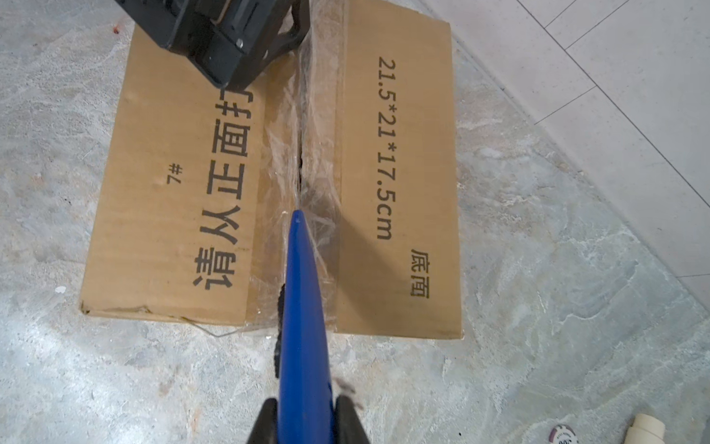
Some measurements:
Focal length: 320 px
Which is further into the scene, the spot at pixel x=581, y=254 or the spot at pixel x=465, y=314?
the spot at pixel x=581, y=254

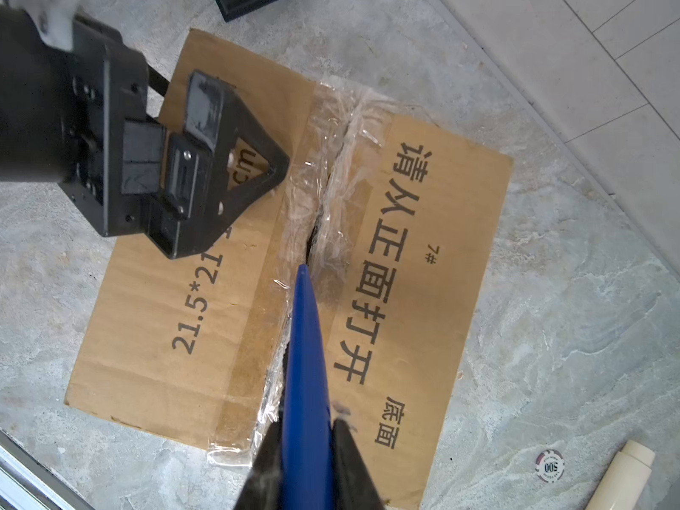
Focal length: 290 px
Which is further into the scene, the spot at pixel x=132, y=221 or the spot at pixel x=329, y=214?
the spot at pixel x=329, y=214

